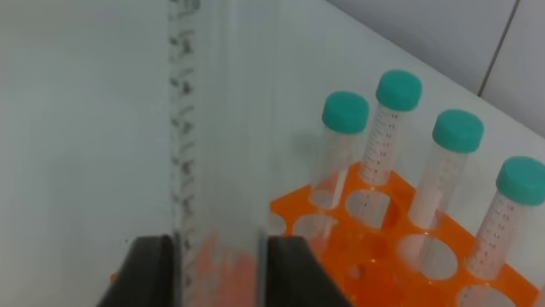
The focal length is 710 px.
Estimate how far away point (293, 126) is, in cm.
51.5
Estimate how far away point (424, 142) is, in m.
0.514
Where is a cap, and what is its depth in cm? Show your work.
Pixel: (524, 180)
Opposite edges: (514, 201), (535, 160)
Apparent size = √((535 - 514)² + (201 - 160)²) = 46 px
Actual size ≈ 2.1 cm
Distance from the camera = focal length × actual size / apparent size = 710 × 2.1 / 46 = 32.4 cm
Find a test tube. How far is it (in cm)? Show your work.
Pixel: (347, 109)
Opposite edges: (320, 146), (354, 155)
Apparent size = √((354 - 320)² + (155 - 146)²) = 35 px
Actual size ≈ 1.7 cm
Distance from the camera = focal length × actual size / apparent size = 710 × 1.7 / 35 = 34.5 cm
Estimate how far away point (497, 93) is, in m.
0.568
